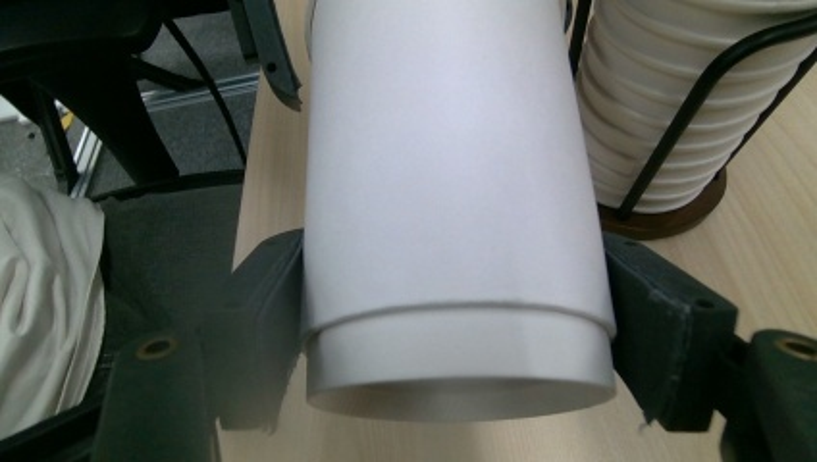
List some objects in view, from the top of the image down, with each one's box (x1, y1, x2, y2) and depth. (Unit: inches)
1. stack of white cups: [576, 0, 817, 214]; 6.9 in
2. black wire cup holder: [568, 0, 817, 241]; 9.5 in
3. black office chair: [0, 0, 227, 189]; 13.5 in
4. white cloth: [0, 173, 104, 439]; 12.1 in

